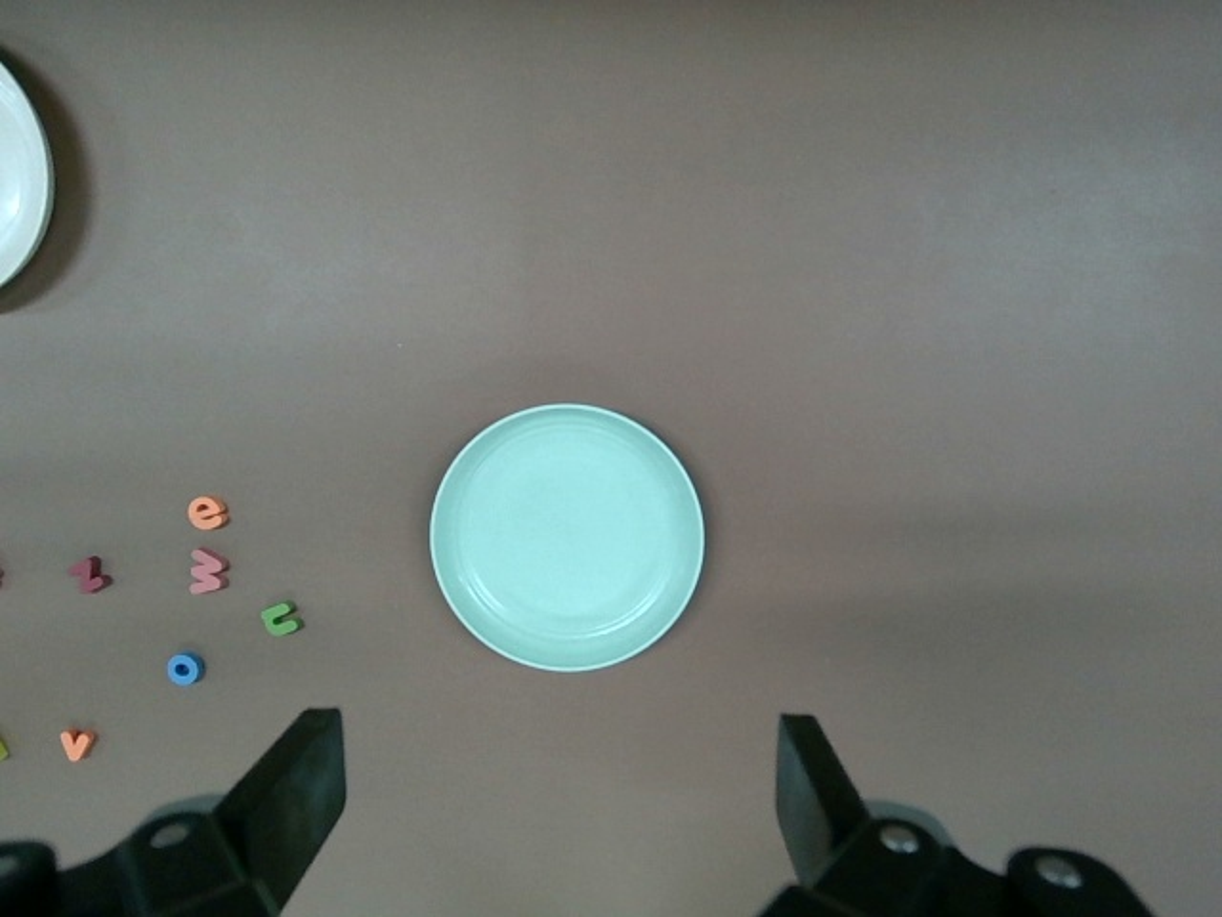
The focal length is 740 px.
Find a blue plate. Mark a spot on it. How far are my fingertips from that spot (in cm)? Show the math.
Where the fingertips would meet: at (567, 730), depth ≈ 16.4 cm
Blue plate: at (566, 539), depth ≈ 55.4 cm
Ahead = object depth - fingertip depth = 55.4 - 16.4 = 39.0 cm
Right of the fingertips ≈ -2.6 cm
Down from the fingertips ≈ -0.1 cm
Straight-line distance = √(ahead² + right² + down²) = √(39.0² + (-2.6)² + (-0.1)²) = 39.1 cm
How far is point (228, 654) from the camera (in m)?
0.583
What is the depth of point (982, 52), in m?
0.507
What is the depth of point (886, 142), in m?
0.516
